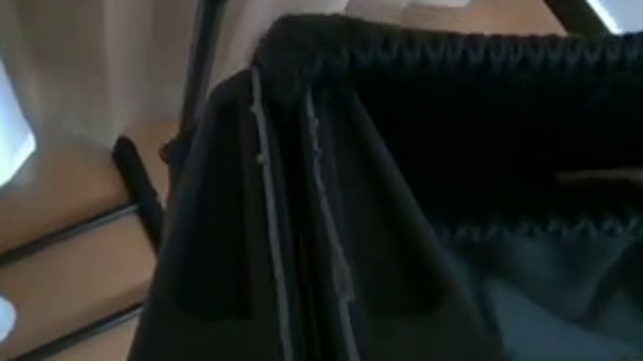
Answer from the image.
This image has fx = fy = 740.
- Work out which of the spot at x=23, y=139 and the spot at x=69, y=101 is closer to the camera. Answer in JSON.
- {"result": "spot at x=23, y=139"}
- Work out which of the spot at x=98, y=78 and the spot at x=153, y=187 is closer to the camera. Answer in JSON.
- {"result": "spot at x=98, y=78"}
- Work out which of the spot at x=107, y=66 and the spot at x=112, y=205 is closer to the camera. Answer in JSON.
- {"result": "spot at x=107, y=66"}
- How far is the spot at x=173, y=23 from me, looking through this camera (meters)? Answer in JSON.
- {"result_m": 1.017}
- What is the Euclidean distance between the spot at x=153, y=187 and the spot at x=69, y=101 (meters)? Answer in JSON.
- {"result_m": 0.241}
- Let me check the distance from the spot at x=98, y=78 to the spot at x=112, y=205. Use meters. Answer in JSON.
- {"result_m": 0.297}
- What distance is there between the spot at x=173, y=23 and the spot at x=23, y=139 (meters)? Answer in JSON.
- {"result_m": 0.263}
